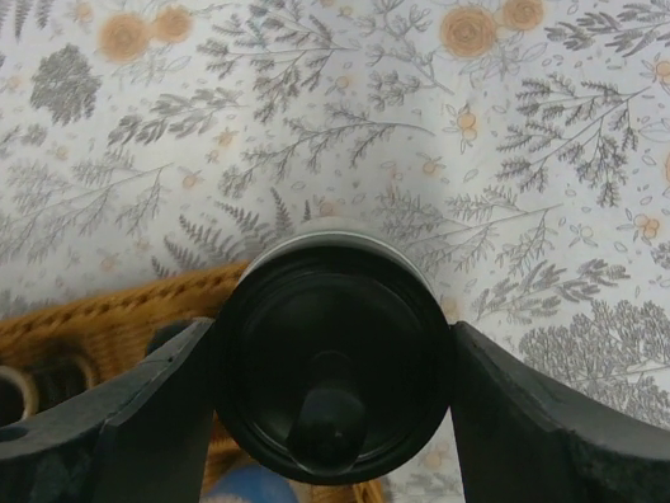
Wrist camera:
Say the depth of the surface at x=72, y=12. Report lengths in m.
0.437 m.

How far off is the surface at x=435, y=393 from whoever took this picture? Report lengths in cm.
13.3 cm.

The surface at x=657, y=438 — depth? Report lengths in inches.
2.7 in.

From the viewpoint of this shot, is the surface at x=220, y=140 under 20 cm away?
No.

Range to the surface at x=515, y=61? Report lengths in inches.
15.4 in.

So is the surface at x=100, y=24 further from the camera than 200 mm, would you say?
Yes.

